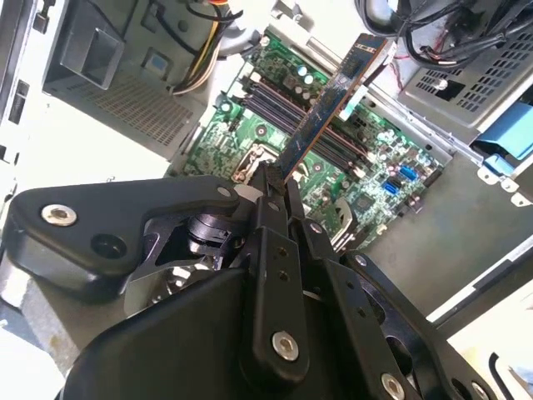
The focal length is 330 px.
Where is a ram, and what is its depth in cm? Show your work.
Pixel: (333, 96)
Edge pixels: (282, 171), (374, 37)
Size in the image = sqrt((374 - 282)**2 + (171 - 37)**2) = 163 px
Physical size ~ 7.0 cm
Depth = focal length * physical size / size in the image = 330 * 7.0 / 163 = 14.2 cm
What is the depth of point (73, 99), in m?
0.201
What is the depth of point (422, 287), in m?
0.317
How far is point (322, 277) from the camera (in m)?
0.094
